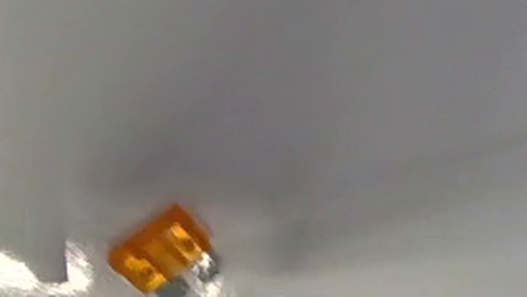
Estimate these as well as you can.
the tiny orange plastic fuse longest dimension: 19 millimetres
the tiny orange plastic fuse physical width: 13 millimetres
